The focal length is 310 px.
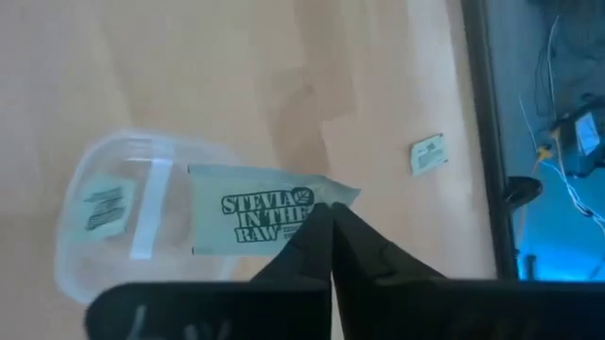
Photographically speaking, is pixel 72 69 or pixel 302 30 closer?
pixel 72 69

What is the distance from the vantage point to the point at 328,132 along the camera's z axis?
265mm

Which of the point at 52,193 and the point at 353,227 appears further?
the point at 52,193

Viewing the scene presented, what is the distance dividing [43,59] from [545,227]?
3.146 meters

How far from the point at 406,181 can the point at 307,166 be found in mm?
122

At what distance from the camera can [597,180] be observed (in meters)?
2.751

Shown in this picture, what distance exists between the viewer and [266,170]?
0.772 ft

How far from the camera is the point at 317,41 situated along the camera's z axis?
10.07 inches

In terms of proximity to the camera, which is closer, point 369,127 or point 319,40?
point 319,40

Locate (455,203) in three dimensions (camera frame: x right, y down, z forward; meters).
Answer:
(0.183, 0.039, 0.364)

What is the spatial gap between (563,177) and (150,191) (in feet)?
10.942

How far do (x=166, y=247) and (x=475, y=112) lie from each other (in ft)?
1.240

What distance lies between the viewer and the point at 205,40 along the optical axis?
0.685 ft

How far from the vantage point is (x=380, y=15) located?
29.3 cm

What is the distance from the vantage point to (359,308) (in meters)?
0.069

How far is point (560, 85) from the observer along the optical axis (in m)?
2.428

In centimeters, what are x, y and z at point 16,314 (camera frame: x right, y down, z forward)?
(-15.2, 7.6, 16.2)

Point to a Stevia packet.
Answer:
(253, 216)

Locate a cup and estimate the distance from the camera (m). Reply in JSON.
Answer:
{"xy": [95, 237], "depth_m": 0.179}
